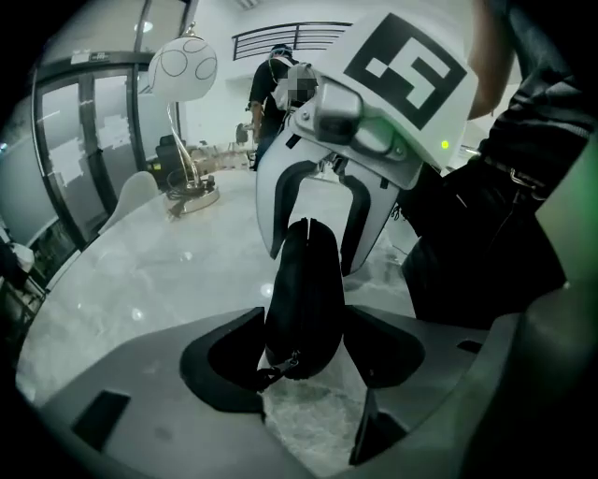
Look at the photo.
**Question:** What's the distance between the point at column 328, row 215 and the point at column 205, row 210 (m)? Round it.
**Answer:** ~0.27m.

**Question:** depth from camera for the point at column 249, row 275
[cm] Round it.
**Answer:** ~17cm.

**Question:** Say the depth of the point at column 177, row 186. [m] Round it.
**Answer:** ~0.28m.

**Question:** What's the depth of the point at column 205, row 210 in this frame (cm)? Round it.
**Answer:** ~27cm.

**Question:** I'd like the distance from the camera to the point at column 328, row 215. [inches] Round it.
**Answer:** ~12in.

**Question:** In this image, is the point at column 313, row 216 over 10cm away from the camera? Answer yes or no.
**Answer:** Yes.

